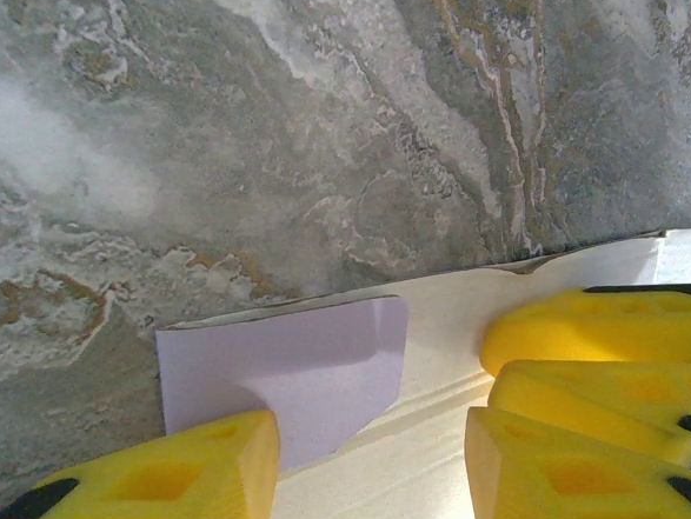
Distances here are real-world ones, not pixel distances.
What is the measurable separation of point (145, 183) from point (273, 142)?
23 millimetres

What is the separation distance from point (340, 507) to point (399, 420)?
0.086ft

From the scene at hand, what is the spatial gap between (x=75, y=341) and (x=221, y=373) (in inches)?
1.02

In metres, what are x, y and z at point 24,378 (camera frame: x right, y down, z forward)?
(-0.049, 0.018, 0.072)

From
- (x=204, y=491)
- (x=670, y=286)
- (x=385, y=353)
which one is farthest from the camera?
(x=670, y=286)

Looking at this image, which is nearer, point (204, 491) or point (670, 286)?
point (204, 491)

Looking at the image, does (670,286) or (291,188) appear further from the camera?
(670,286)

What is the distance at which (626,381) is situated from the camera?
0.093 m

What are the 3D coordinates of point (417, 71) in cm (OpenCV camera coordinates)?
(1.5, -4.0, 9.8)

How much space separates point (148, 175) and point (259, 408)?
2.00 inches

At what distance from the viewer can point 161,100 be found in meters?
0.073

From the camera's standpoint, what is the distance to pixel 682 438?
0.075 meters

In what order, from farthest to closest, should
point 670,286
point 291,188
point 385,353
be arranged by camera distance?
point 670,286, point 385,353, point 291,188

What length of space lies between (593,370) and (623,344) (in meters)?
0.026

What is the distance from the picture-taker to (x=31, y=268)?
6.9 centimetres

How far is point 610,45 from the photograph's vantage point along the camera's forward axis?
13.4 cm

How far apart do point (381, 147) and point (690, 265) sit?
18.4 cm

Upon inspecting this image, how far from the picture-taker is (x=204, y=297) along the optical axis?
85mm

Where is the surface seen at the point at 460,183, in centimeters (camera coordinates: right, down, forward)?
(2.9, -1.9, 11.4)

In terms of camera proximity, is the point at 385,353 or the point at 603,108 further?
the point at 603,108

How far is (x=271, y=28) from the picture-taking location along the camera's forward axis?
80mm

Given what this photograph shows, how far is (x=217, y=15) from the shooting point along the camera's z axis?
2.94 inches

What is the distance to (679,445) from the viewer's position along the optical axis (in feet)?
0.246
